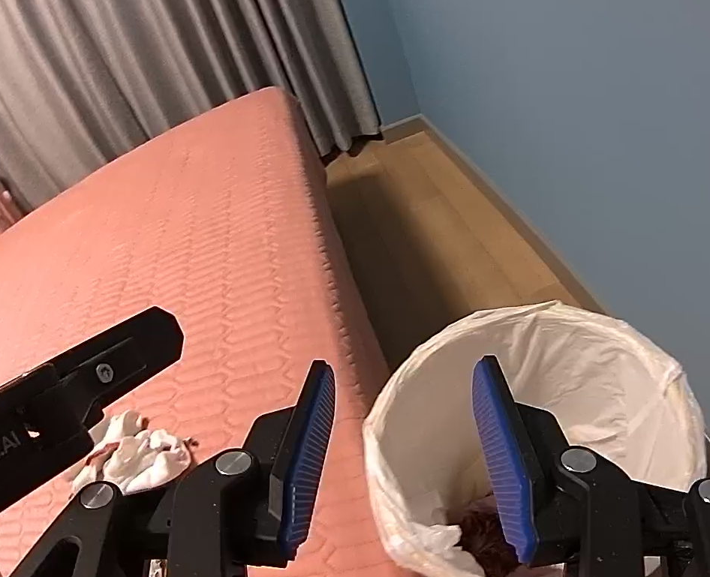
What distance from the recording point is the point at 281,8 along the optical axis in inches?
56.47

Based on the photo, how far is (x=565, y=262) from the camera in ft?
3.267

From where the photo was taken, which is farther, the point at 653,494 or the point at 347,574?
the point at 347,574

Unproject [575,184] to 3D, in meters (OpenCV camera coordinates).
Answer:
(0.422, -0.198, 0.808)

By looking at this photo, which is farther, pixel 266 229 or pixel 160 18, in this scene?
pixel 160 18

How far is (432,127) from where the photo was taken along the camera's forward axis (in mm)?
1654

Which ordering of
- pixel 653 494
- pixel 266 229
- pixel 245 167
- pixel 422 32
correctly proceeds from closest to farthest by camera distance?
pixel 653 494, pixel 266 229, pixel 245 167, pixel 422 32

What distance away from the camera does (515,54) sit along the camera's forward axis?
0.796 meters

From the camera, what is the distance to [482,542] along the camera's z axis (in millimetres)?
416

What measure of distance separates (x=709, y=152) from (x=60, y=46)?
1925 millimetres

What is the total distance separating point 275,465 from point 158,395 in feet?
1.454

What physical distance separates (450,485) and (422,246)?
3.053ft

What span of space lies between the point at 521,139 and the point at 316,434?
100.8 cm

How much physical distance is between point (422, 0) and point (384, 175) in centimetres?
66.6

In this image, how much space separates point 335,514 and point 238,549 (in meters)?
0.286

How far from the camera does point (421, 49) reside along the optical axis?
136.8 centimetres

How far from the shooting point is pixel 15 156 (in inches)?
60.42

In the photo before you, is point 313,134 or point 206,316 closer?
point 206,316

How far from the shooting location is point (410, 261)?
1279 millimetres

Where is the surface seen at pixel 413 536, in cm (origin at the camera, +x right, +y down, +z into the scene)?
(3.5, 16.4, 27.3)

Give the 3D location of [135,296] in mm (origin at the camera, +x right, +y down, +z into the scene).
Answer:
(-327, 16, 637)

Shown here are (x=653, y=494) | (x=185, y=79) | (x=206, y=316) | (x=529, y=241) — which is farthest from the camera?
(x=185, y=79)

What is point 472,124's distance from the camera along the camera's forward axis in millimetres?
1231
